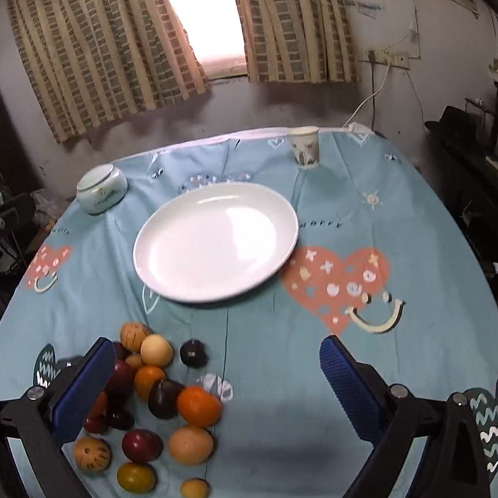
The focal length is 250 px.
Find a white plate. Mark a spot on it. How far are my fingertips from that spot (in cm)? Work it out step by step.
Where the fingertips would meet: at (220, 337), depth: about 12.9 cm
White plate: at (215, 239), depth: about 39.7 cm
Ahead = object depth - fingertip depth = 39.7 - 12.9 = 26.8 cm
Right of the fingertips: about -0.5 cm
Down from the fingertips: about -8.0 cm
Straight-line distance = sqrt(ahead^2 + right^2 + down^2) = sqrt(26.8^2 + (-0.5)^2 + (-8.0)^2) = 28.0 cm
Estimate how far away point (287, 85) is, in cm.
86.3
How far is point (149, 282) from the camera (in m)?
0.339
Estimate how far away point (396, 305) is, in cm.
25.4
